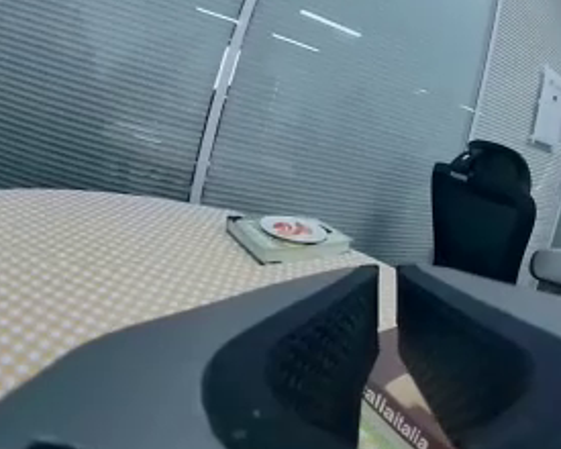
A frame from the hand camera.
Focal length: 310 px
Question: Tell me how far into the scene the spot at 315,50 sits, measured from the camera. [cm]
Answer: About 93.2 centimeters from the camera.

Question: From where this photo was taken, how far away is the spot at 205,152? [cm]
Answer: The camera is 99.4 centimeters from the spot at 205,152.

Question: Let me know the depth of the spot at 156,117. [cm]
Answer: Roughly 93.4 centimeters from the viewpoint.

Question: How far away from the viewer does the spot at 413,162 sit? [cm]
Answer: Depth: 117.9 centimeters.

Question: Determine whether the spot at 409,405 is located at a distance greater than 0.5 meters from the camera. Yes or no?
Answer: No

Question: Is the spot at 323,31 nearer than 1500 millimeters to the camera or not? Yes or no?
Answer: Yes

